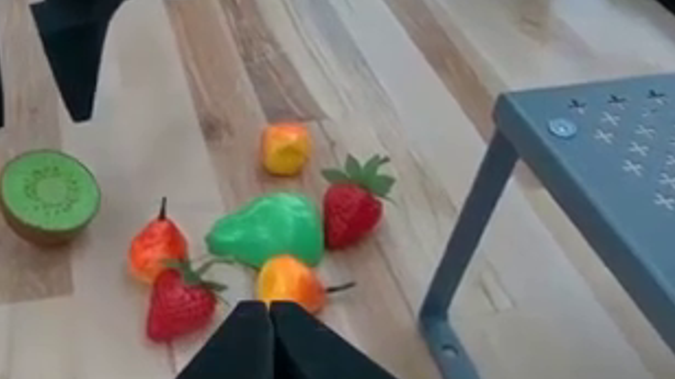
depth check: the point at (439, 20) vs the point at (64, 272), which is farther
The point at (439, 20)
depth check: the point at (349, 77) vs the point at (84, 55), which is farther
The point at (349, 77)
depth check: the point at (492, 158) vs the point at (244, 176), which is farther
The point at (244, 176)
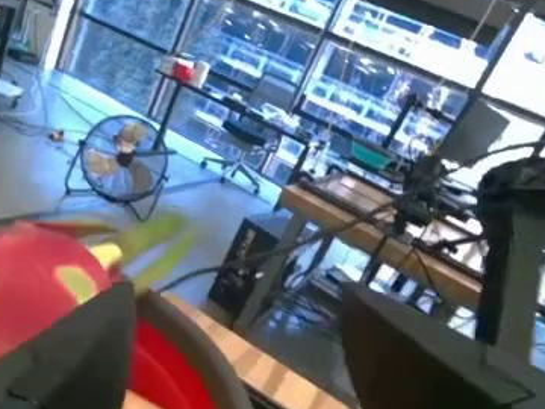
depth check: the point at (327, 271) vs the point at (76, 94), which is farther
The point at (76, 94)
depth check: the point at (339, 2) vs the point at (297, 296), which is farther
The point at (339, 2)
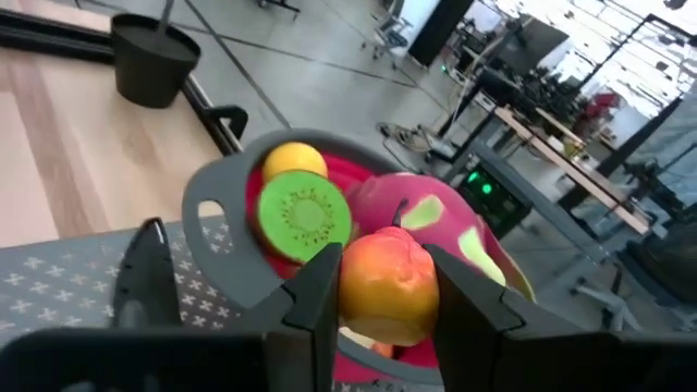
depth check: the point at (260, 95) vs the point at (274, 19), which is farther
The point at (274, 19)
depth check: the point at (459, 183) vs the point at (333, 159), which is farther
The point at (459, 183)
